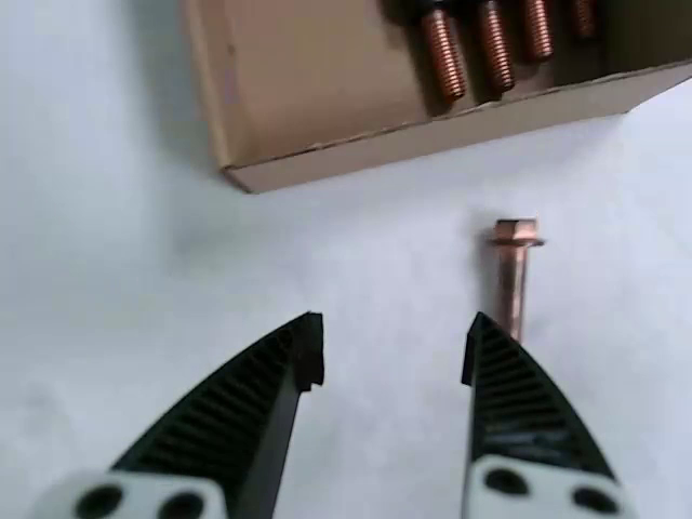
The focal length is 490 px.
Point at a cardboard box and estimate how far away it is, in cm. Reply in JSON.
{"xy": [320, 89], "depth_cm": 18.4}
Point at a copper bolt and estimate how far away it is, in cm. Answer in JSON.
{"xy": [438, 26], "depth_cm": 17.2}
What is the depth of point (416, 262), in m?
0.185
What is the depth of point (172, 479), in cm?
7.6
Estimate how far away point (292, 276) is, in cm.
18.5
